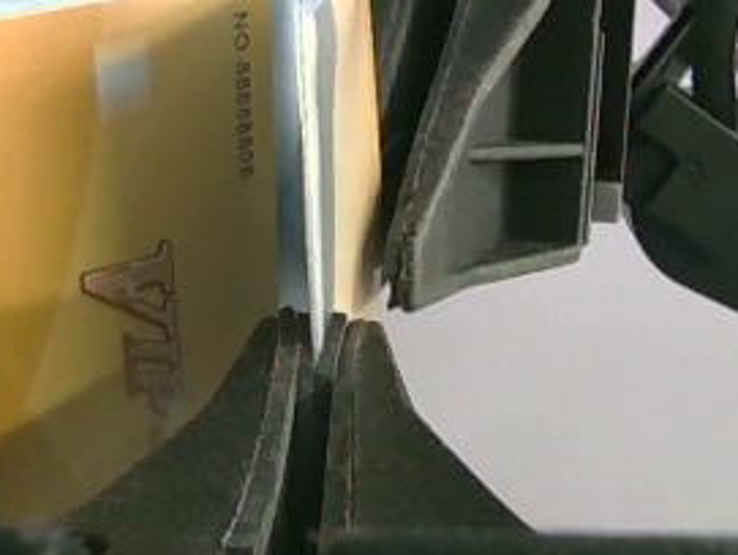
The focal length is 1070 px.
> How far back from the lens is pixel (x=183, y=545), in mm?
75
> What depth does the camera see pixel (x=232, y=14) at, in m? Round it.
0.14
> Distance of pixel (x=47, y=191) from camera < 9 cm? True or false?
False
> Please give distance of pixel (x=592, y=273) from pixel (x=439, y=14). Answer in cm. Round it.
46
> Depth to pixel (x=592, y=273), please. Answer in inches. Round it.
26
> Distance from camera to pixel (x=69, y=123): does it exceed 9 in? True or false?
False
